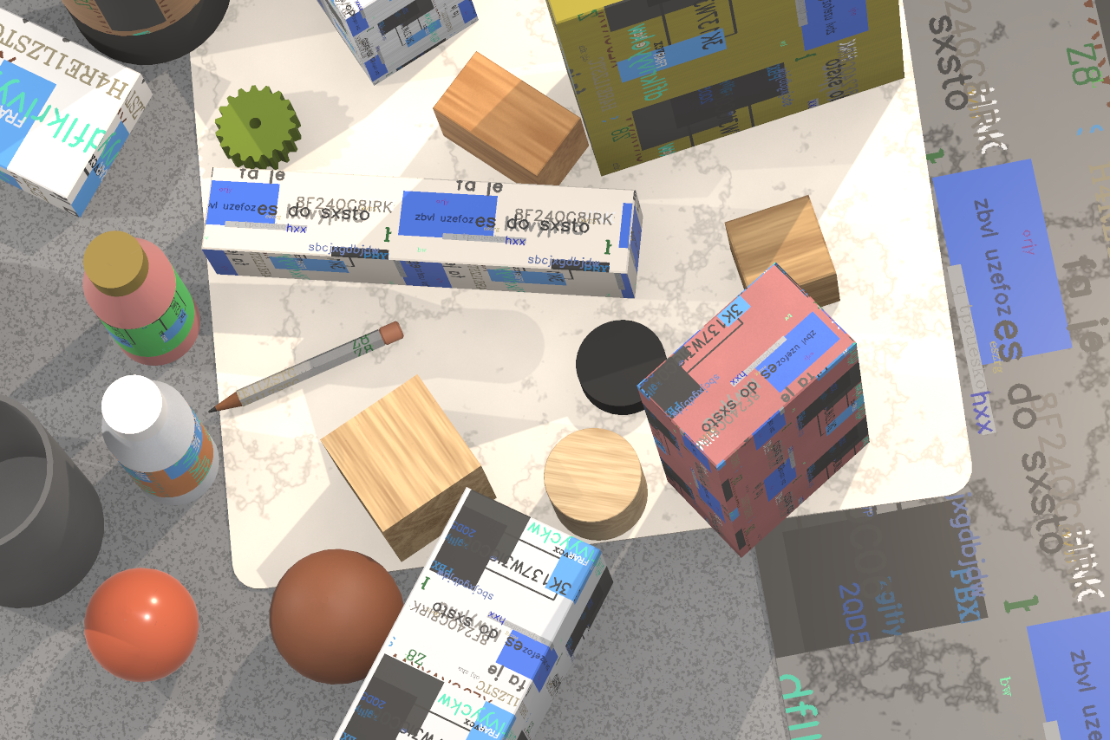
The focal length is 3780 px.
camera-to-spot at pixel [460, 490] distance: 1.86m
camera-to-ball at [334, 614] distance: 1.82m
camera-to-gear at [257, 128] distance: 1.96m
